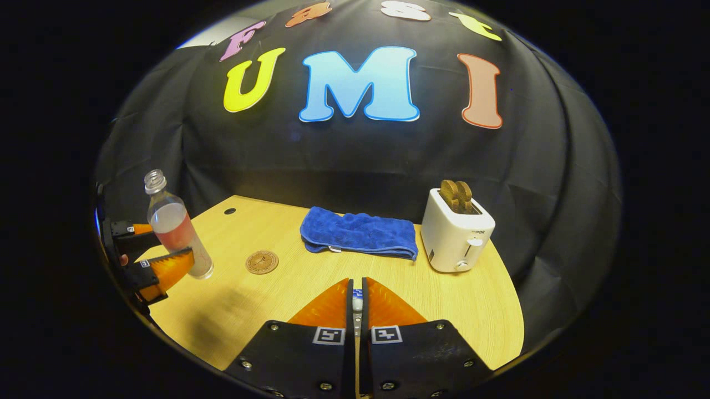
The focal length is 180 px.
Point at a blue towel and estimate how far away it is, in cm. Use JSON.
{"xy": [361, 233], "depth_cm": 48.3}
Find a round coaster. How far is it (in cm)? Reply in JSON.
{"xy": [262, 261], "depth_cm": 39.7}
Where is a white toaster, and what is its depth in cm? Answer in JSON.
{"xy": [455, 231], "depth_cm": 31.5}
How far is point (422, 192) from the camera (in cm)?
53.3
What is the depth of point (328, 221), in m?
0.535
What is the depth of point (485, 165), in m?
0.443
